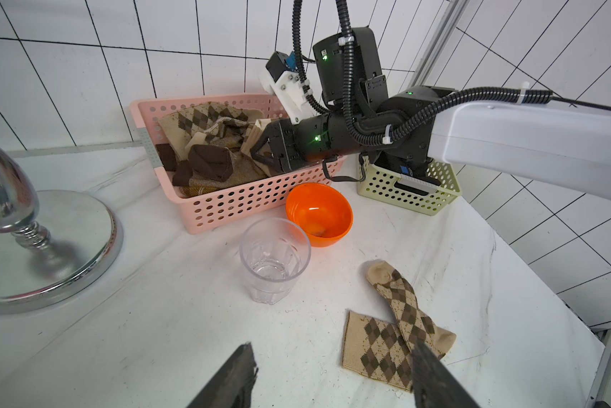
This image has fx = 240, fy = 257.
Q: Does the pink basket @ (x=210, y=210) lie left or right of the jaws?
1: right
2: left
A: 2
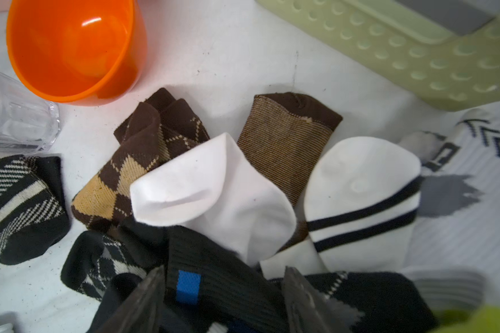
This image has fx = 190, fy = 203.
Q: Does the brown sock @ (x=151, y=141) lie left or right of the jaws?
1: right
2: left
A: 2
